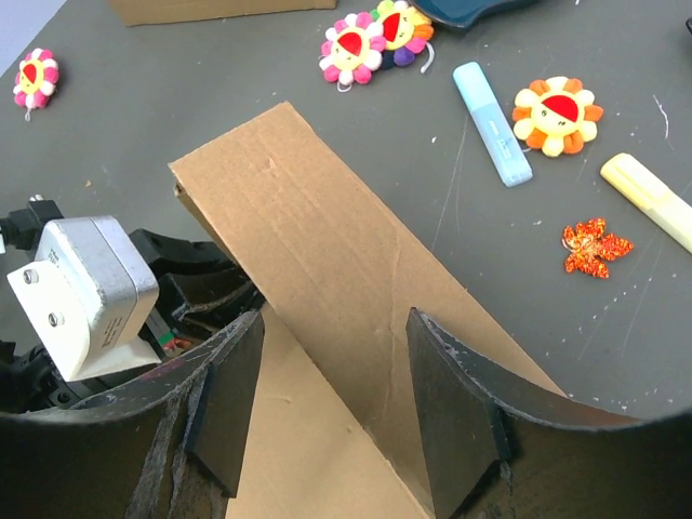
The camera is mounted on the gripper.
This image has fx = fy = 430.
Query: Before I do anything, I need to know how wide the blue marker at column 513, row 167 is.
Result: 2.3 centimetres
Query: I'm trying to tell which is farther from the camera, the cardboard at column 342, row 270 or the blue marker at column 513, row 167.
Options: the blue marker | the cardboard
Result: the blue marker
